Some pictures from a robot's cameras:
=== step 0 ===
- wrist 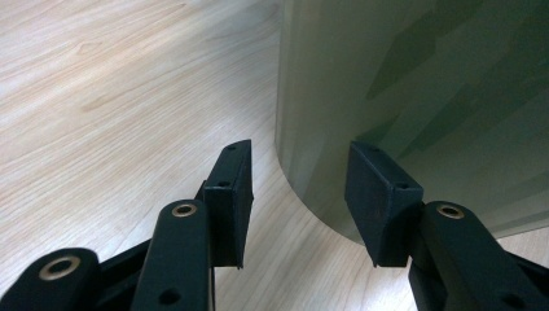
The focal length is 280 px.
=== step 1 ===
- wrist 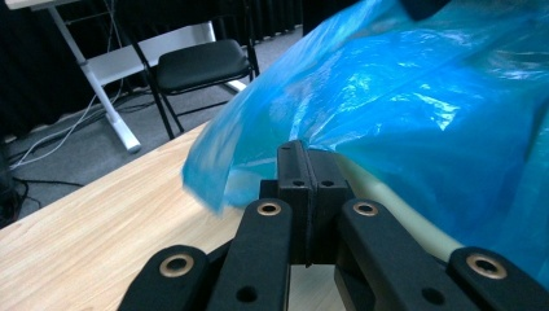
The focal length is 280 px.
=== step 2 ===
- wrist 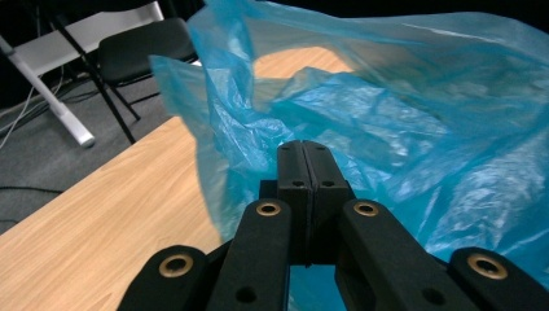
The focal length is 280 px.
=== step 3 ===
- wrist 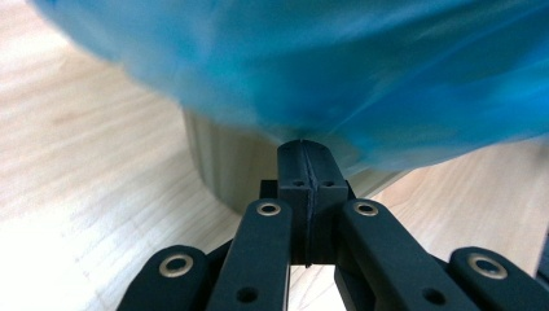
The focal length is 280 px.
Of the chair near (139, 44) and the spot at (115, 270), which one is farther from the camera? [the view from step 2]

the chair near (139, 44)

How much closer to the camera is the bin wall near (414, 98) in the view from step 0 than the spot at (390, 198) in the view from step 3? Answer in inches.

6.0 inches

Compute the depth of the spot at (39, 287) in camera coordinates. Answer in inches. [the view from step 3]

6.3 inches

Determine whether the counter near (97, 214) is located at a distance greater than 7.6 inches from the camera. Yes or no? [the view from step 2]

yes

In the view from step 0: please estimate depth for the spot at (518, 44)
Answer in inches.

2.7 inches

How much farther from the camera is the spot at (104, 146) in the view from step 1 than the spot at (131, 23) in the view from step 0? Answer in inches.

51.5 inches

